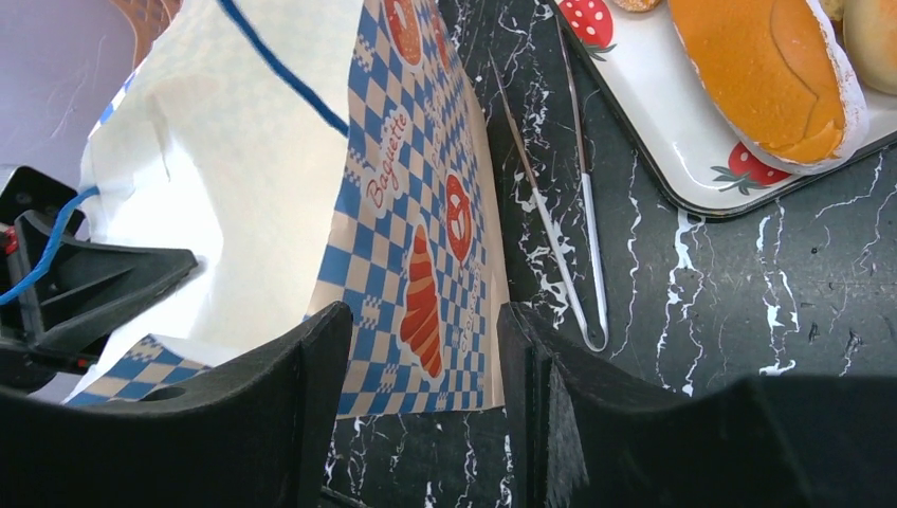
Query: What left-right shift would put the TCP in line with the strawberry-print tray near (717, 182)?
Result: Just about 21.7 centimeters right.
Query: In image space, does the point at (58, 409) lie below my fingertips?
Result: Yes.
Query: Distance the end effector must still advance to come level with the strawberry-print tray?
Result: The strawberry-print tray: 18.2 centimeters.
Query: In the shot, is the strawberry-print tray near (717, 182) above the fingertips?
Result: Yes.
